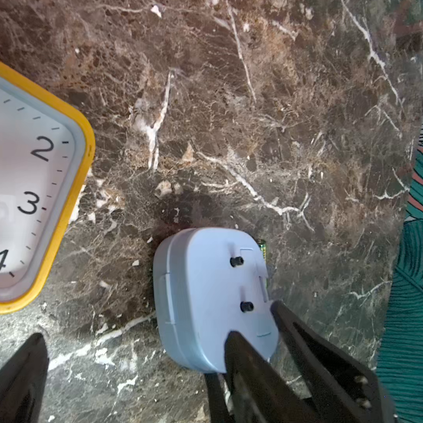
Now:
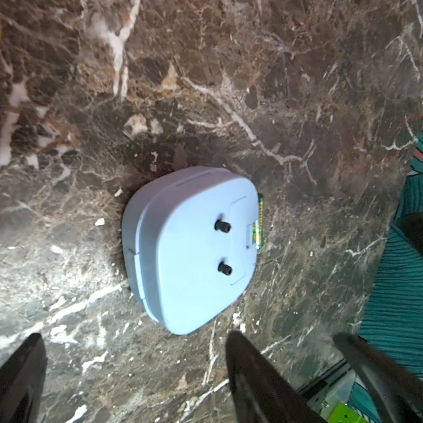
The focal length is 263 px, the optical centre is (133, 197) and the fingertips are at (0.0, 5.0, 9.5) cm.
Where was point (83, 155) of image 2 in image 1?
[126, 212]
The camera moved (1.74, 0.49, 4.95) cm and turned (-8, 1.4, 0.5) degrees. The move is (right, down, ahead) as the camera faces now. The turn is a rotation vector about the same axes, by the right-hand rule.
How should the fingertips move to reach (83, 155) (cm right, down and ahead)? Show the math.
In image 1: (126, 212)
Lens distortion: small
With the camera's turn undone = (126, 212) rotated by (8, -1.4, -0.5) degrees = (120, 175)
Disparity in x = 120 − 83 = 37 px
Pixels from centre = 120 − 133 = -13 px
Depth = (focal length × move right − pixels from centre × move ahead) ÷ disparity = (263 × 1.74 − (-13) × 4.95) ÷ 37 = (457.62 − (-64.35)) ÷ 37 = 521.97 ÷ 37 = 14.1 cm
Right of the camera ≈ -2.7 cm
Down from the camera ≈ -2.1 cm
From the fingertips = (right, down, depth) − fingertips = (-2.7, -2.1, 14.1) − (0.0, 5.0, 9.5) = (-2.7, -7.1, 4.6) cm
If I closed now, would that point be between the fingertips? no
